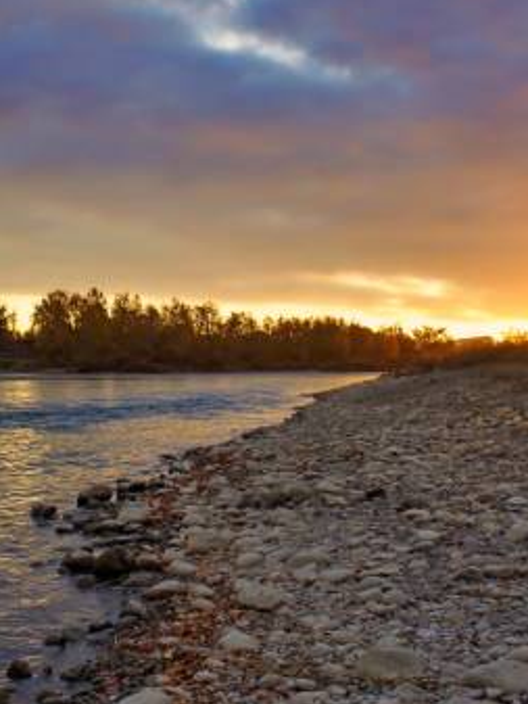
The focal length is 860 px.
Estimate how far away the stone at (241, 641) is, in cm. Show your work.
Opposite edges: (220, 633), (258, 649)
Actual size: about 35.5 cm
Apparent size = sqrt((258 - 220)^2 + (649 - 633)^2) = 41 px
Depth = focal length * actual size / apparent size = 860 * 35.5 / 41 = 744.6 cm
